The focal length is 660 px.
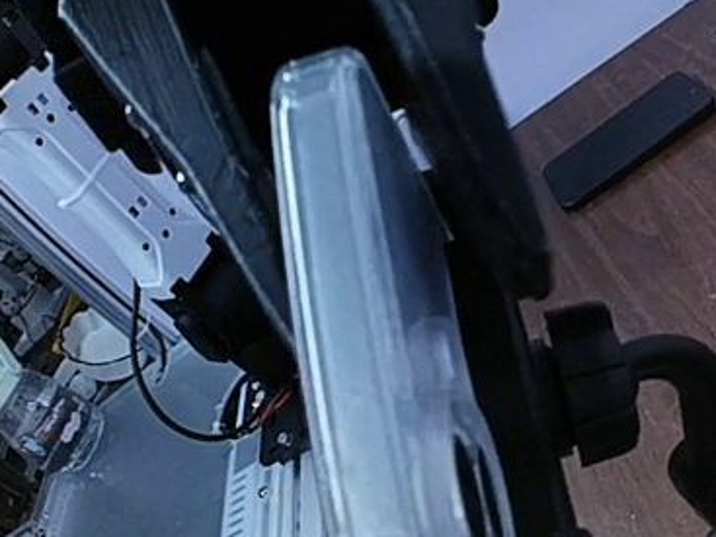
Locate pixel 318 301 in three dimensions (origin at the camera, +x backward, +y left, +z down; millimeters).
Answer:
(-68, 4, 3)

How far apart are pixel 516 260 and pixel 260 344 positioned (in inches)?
18.94

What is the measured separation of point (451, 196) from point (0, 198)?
0.771 metres

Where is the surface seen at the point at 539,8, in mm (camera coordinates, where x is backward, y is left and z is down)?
(-609, -178, -259)

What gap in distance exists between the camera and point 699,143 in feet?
1.401

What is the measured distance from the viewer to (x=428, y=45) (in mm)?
88

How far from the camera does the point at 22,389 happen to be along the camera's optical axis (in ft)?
2.521

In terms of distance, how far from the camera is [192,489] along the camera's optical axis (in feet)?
1.928

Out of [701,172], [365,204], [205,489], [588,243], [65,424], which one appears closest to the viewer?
[365,204]

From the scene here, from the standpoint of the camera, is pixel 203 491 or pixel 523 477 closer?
pixel 523 477

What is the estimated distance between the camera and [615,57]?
581 mm

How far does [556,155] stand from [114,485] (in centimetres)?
59.5

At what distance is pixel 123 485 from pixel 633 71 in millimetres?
681

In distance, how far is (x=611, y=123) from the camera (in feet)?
1.637

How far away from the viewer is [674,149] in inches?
17.38

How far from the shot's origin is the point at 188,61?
9.5 cm

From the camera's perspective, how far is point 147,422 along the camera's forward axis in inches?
29.53

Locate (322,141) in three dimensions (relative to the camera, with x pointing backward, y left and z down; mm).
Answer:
(-74, 4, -14)

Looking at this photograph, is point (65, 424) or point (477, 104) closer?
point (477, 104)

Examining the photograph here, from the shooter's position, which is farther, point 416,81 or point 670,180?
point 670,180

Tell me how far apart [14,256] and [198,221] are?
3.373 feet

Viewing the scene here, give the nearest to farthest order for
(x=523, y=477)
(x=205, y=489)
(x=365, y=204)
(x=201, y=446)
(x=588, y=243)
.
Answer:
(x=365, y=204), (x=523, y=477), (x=588, y=243), (x=205, y=489), (x=201, y=446)
